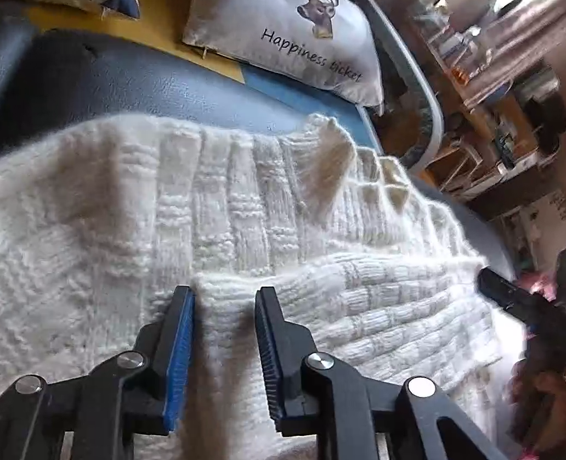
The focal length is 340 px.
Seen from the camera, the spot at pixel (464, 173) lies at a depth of 169.3 cm.
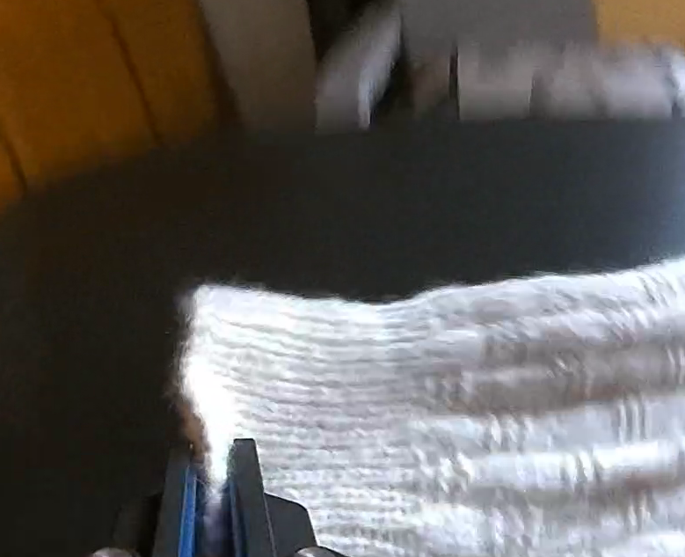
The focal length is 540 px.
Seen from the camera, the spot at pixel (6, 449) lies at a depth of 24.3 cm.
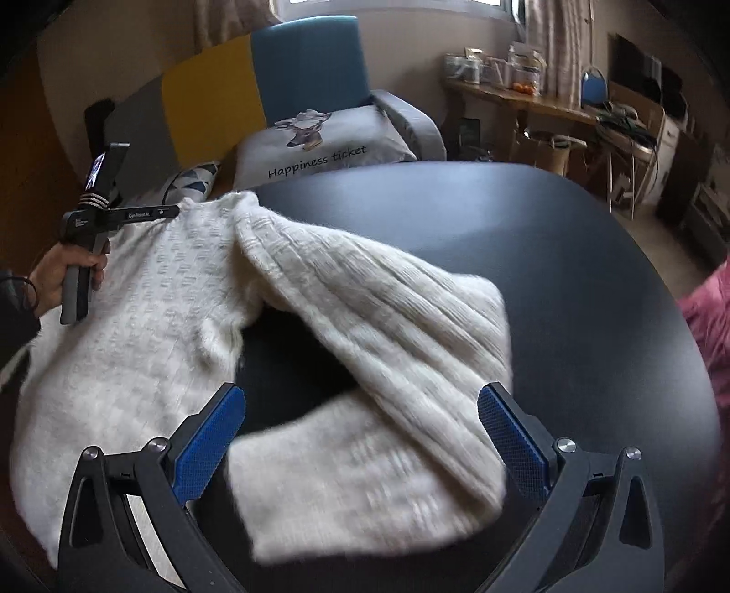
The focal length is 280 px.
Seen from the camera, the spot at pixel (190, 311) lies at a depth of 20.9 cm.
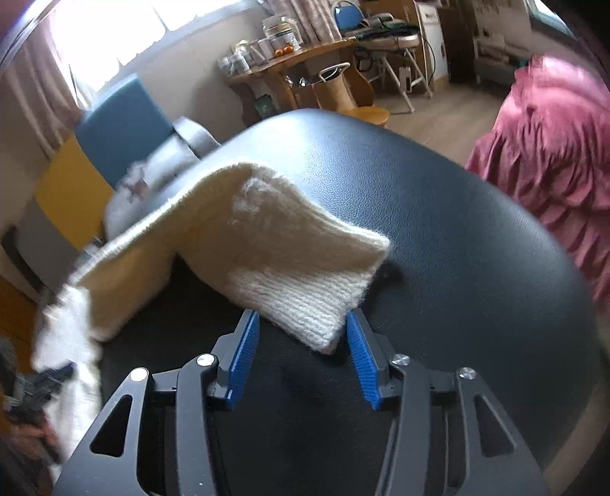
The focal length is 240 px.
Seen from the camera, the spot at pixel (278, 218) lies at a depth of 13.7 cm.
